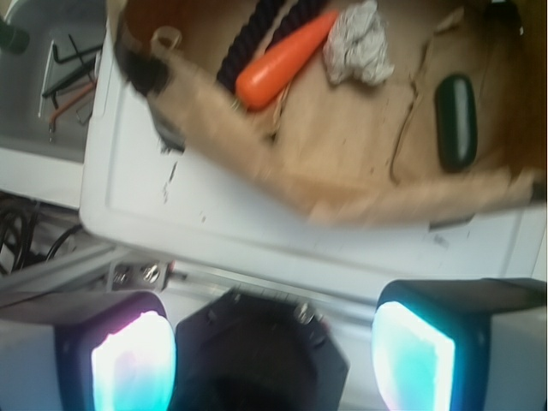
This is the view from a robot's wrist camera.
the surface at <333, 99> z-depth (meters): 0.215
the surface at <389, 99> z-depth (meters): 0.211
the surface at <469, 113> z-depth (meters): 0.194
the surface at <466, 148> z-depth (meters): 0.195
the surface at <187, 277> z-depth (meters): 0.251
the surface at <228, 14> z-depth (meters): 0.213
